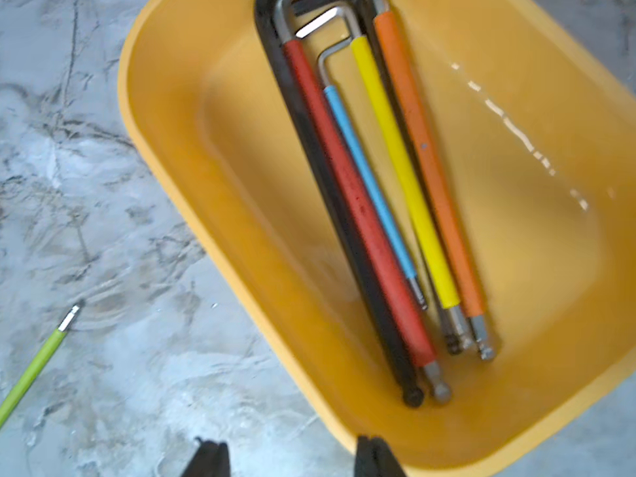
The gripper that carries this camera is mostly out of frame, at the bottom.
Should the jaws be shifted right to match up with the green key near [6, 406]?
no
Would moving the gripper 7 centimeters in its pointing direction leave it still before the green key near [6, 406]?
yes
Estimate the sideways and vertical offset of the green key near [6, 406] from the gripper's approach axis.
18.9 centimeters left and 14.6 centimeters down
